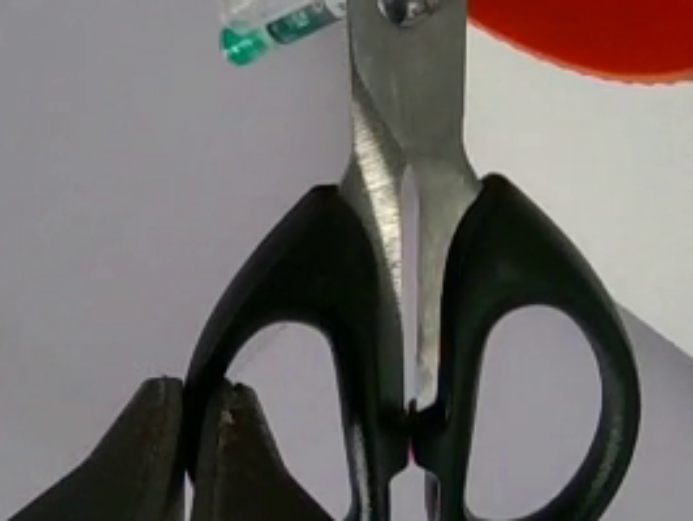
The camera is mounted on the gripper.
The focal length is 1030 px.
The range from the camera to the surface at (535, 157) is sixty centimetres.
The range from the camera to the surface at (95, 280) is seventy-one centimetres.
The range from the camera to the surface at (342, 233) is thirteen centimetres.
